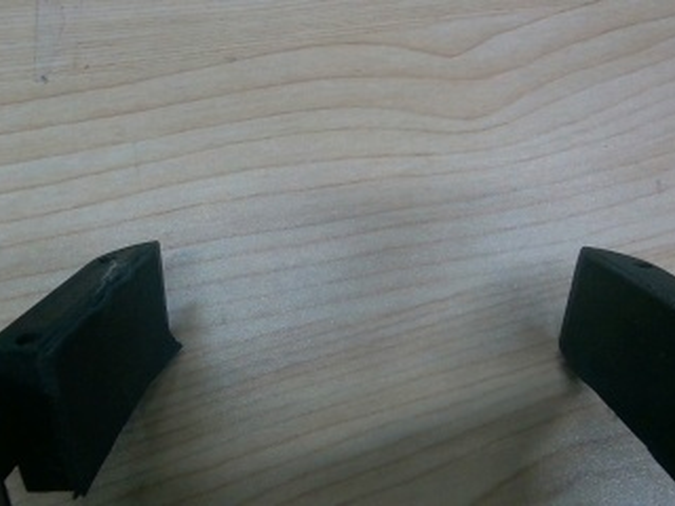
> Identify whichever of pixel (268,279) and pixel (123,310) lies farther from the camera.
pixel (268,279)
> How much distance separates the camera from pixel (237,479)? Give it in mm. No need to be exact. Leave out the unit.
89
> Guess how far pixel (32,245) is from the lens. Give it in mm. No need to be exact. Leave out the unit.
109
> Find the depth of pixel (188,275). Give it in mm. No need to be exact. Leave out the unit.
107
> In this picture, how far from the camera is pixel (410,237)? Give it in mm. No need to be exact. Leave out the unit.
113
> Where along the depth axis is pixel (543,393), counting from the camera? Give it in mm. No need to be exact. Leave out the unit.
98
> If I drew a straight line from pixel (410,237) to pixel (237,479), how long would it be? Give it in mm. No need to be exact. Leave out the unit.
66
